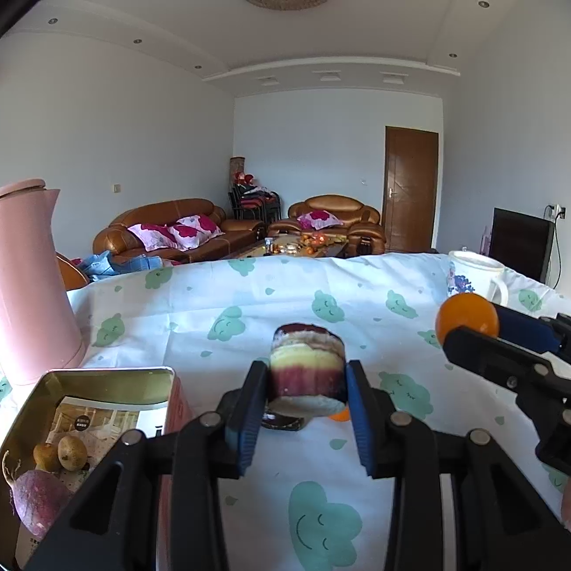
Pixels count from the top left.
the purple-and-yellow layered fruit chunk at (307, 357)_width (centimeters) ... 3.2
camera depth of the purple-and-yellow layered fruit chunk at (307, 357) (centimeters) ... 10.9
